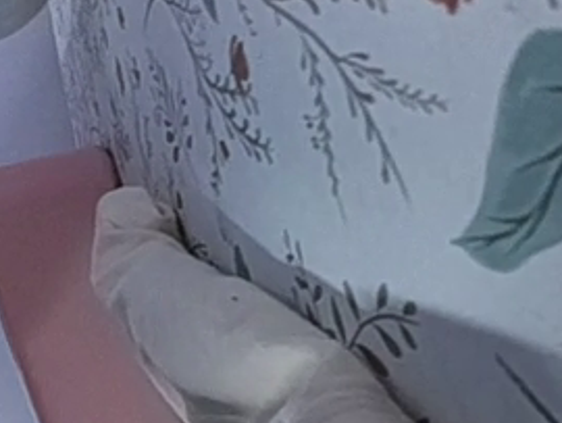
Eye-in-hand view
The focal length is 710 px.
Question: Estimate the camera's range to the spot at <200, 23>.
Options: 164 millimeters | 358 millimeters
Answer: 164 millimeters

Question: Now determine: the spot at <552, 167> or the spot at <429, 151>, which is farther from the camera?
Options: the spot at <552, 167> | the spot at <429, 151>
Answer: the spot at <429, 151>

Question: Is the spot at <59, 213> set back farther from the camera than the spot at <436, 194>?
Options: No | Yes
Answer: Yes

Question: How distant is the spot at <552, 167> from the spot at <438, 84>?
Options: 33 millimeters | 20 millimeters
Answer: 20 millimeters

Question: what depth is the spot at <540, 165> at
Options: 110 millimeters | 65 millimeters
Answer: 65 millimeters

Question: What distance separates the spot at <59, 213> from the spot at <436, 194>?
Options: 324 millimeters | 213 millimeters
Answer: 324 millimeters

